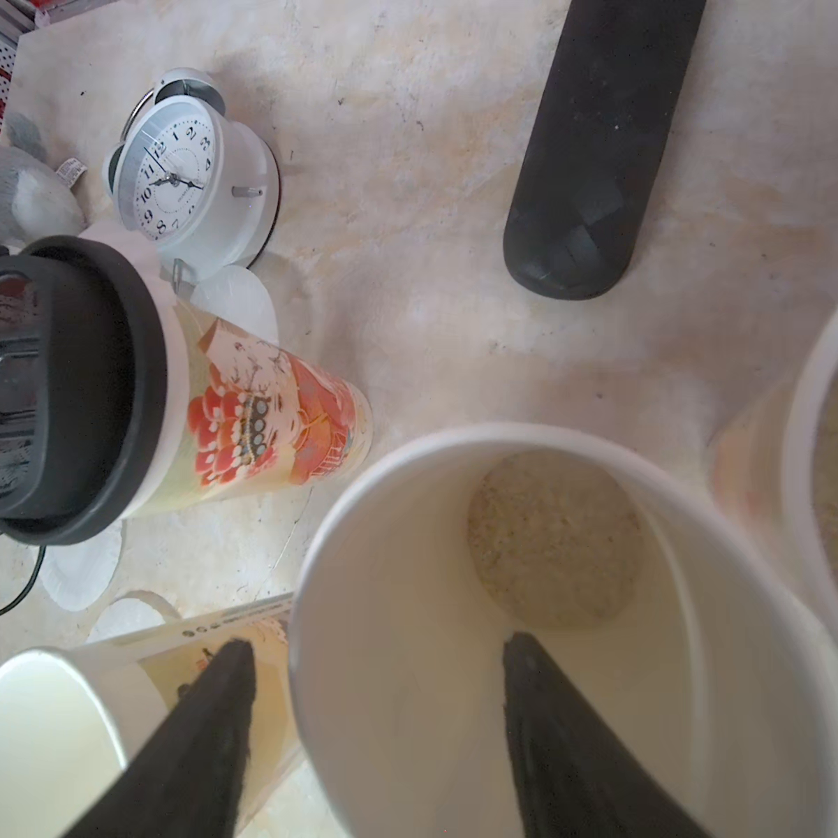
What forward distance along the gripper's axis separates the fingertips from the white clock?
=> approx. 11.7 in
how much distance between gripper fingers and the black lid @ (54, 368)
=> approx. 4.2 in
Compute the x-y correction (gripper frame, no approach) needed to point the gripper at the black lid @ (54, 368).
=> 3.3 in left / 1.7 in up
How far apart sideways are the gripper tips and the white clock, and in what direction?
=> 5.1 in left
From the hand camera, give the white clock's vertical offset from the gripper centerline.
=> 3.2 in up
